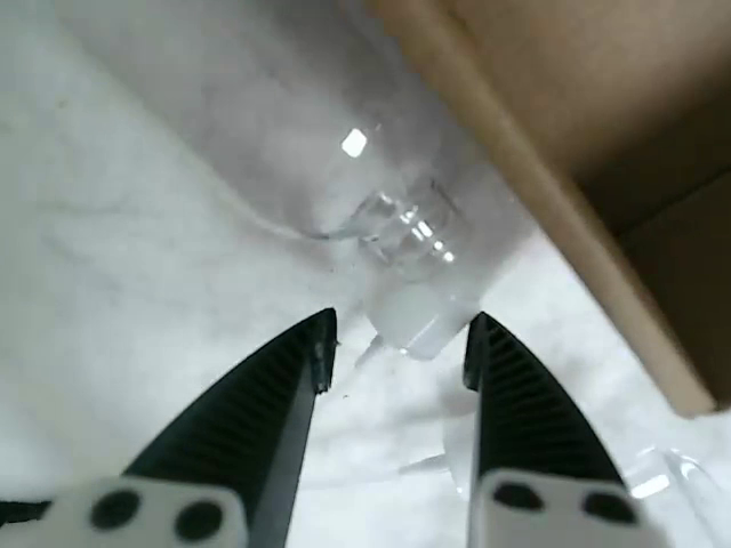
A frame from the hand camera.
whats closer to the camera the spot at column 31, row 389 or the spot at column 652, row 399
Reply in plain English.
Answer:
The spot at column 652, row 399 is closest.
Seen from the camera, which is farther off, the spot at column 362, row 397 or the spot at column 282, row 117? Reply in plain English.
Answer:
The spot at column 362, row 397 is the more distant one.
Depth of the spot at column 711, row 78 from the viewer? Reply in plain English.
Answer:
It's roughly 96 millimetres from the lens.
What is the depth value of the spot at column 109, row 273? Reply in plain English.
Answer:
Roughly 142 millimetres.
what depth is the spot at column 91, row 112 at
Reply in plain English.
Answer:
About 121 millimetres.
